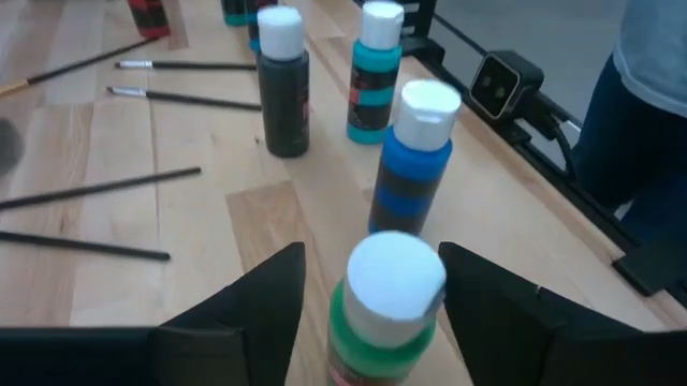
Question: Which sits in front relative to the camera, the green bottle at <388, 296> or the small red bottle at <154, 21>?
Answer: The green bottle sits closer.

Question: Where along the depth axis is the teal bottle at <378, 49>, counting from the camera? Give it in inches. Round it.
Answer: The depth is 9 inches.

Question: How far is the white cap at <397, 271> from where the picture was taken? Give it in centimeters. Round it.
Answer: Depth: 9 centimeters.

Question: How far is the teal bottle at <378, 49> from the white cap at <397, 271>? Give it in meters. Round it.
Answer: That's roughly 0.18 meters.

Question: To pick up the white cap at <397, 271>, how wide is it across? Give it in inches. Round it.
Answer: It's about 1 inch across.

